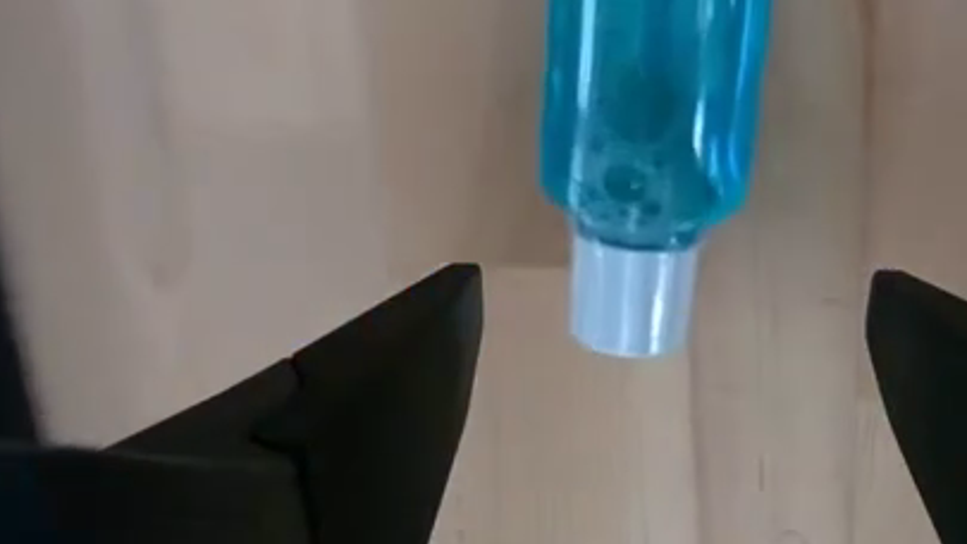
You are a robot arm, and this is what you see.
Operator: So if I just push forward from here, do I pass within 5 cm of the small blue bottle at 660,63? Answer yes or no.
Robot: Yes.
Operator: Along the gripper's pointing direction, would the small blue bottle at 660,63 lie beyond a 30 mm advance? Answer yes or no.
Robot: No.
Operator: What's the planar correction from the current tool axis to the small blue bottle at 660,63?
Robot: Left by 0.1 cm; up by 3.0 cm.
